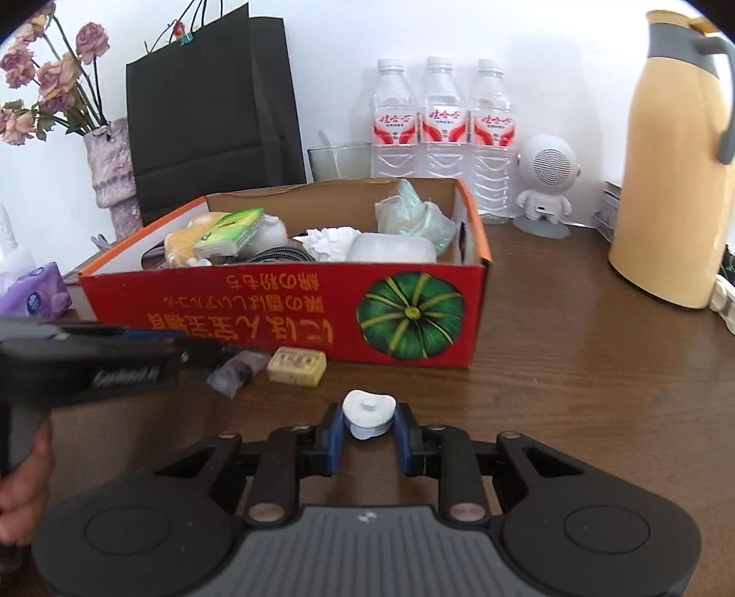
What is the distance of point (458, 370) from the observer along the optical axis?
20.2 centimetres

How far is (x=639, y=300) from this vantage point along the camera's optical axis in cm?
25.2

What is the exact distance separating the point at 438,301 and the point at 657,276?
0.26 m

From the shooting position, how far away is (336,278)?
17.5 centimetres

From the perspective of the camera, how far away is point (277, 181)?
0.39m

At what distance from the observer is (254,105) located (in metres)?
0.32

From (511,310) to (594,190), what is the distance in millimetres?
320

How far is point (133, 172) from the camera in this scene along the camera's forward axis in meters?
0.42

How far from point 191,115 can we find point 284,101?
12.8 cm

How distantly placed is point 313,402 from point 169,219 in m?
0.30

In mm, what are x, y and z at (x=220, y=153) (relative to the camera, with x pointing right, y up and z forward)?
(-190, 227, 365)

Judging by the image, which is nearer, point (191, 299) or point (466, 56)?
point (191, 299)

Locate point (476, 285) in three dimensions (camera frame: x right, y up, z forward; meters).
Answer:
(0.053, 0.023, 0.164)

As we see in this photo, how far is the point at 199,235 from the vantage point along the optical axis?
0.983ft

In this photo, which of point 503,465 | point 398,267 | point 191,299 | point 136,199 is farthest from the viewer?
point 136,199

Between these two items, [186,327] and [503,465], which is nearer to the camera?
[503,465]

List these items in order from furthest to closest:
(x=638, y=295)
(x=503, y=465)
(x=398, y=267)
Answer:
1. (x=638, y=295)
2. (x=398, y=267)
3. (x=503, y=465)

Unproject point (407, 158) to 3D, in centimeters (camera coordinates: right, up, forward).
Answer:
(4.7, 21.5, 38.7)

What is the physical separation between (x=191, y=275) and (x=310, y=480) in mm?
139

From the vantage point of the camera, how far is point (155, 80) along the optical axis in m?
0.31

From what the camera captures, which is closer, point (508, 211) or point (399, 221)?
point (399, 221)

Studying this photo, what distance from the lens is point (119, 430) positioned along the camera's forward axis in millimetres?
172
